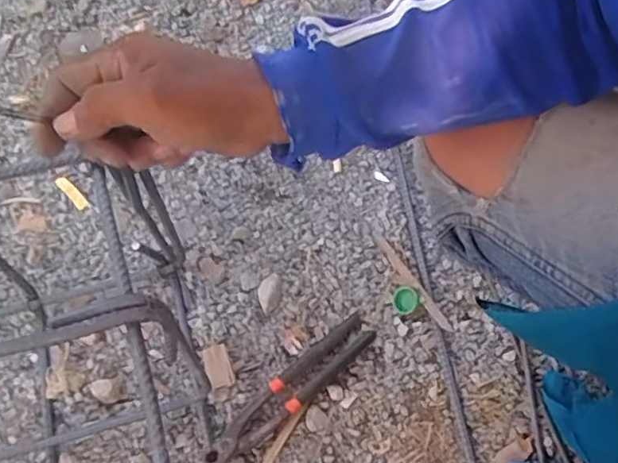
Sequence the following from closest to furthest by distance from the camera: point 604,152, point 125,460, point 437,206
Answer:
point 604,152
point 437,206
point 125,460

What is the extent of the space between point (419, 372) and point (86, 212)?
0.455 meters

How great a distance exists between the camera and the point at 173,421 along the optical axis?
2.126 feet

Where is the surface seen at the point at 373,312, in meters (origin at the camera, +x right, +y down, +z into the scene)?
(0.074, 0.094, 0.694)

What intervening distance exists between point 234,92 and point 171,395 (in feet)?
1.464

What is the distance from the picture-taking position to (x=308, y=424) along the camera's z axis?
641mm

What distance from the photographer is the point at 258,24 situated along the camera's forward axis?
0.908 meters

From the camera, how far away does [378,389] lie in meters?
0.657

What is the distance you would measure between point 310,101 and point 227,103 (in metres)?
0.048

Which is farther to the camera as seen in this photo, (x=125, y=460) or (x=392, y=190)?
(x=392, y=190)

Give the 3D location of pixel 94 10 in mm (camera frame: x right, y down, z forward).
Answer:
(-328, -338, 932)

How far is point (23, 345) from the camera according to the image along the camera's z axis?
40.7cm

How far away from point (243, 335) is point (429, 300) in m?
0.216

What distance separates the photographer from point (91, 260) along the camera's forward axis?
0.738m

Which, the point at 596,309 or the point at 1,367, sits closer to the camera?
the point at 596,309

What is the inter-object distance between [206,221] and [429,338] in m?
0.307

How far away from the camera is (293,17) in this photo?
0.914 m

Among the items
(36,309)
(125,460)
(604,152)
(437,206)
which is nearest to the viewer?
(604,152)

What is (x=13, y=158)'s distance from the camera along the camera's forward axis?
2.648 ft

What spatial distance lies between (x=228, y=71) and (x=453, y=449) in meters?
0.474

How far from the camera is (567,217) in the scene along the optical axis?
38.6cm

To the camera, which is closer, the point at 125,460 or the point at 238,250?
the point at 125,460

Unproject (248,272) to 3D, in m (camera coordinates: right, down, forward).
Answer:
(-0.072, 0.049, 0.724)
